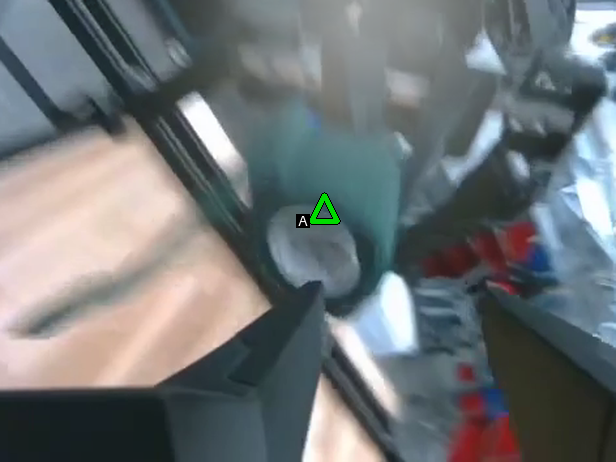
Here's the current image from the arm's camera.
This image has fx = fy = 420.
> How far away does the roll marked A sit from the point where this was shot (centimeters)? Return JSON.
{"result_cm": 12.6}
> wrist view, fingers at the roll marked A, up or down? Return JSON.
{"result": "up"}
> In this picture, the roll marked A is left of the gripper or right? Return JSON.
{"result": "left"}
